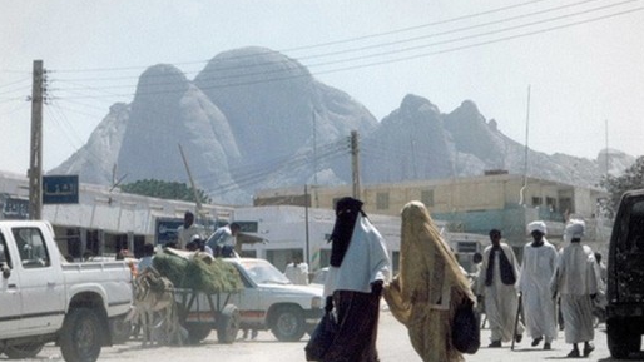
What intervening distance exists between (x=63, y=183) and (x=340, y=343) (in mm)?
26825

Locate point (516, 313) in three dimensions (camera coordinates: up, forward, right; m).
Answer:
(-2.04, 18.08, 2.99)

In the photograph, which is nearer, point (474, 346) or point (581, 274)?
point (474, 346)

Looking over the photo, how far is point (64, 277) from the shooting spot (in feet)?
50.3

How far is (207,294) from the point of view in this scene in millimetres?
20918

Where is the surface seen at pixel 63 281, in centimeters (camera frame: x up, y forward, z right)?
(-131, 1529, -339)

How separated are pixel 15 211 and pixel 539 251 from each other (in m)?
26.9

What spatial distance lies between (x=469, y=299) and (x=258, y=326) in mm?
12877

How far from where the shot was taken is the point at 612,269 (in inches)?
568

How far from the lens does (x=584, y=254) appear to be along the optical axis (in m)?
15.4

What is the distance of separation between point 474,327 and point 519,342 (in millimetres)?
10108

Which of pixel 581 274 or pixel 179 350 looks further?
pixel 179 350

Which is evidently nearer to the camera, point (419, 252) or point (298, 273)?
point (419, 252)

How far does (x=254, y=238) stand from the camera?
1521 inches

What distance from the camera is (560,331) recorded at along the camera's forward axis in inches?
1006

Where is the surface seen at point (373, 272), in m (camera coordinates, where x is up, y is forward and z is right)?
(-0.81, 10.40, 0.46)

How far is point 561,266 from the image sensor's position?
15543 mm

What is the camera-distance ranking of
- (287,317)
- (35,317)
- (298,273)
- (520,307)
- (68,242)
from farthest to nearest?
(68,242) > (298,273) > (287,317) > (520,307) > (35,317)

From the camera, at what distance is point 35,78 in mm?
31841

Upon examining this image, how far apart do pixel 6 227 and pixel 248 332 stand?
42.5 feet

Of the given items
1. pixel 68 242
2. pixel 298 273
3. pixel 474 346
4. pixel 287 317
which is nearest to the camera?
pixel 474 346

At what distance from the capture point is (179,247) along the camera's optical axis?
2366 centimetres

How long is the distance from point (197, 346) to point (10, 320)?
6.36 metres
